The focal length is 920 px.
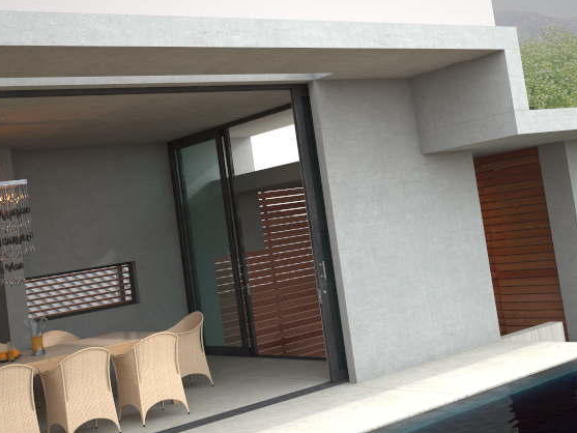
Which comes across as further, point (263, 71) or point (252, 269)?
point (252, 269)

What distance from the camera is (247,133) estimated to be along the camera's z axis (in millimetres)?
14495

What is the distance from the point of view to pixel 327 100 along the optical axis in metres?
9.96

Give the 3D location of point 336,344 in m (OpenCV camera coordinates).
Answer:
(0.52, 1.37, 10.02)

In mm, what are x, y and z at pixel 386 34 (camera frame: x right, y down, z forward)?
(929, -1719, 8521)

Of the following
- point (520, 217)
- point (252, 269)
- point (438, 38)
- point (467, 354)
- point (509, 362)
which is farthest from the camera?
point (252, 269)

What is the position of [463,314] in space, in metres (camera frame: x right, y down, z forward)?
(2.07, 1.15, 10.85)

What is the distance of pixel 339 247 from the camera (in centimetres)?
987

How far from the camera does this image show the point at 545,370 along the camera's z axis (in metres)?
8.98

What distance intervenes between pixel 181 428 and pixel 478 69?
4.78 meters

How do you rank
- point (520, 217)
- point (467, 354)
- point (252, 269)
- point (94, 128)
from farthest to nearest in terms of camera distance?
point (252, 269), point (520, 217), point (94, 128), point (467, 354)

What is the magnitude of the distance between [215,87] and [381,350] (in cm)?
336

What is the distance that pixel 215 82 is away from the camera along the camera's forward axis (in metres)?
9.19

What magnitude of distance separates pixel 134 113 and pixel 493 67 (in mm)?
4115

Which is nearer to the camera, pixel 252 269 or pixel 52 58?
pixel 52 58

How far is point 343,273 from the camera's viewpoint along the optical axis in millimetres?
9870

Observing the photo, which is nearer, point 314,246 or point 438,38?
point 438,38

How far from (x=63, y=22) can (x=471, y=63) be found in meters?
4.85

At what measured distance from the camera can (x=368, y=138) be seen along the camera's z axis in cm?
1024

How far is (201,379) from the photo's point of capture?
458 inches

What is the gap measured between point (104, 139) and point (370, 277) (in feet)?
15.3

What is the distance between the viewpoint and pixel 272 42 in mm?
7746

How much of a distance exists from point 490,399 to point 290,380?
9.74 feet
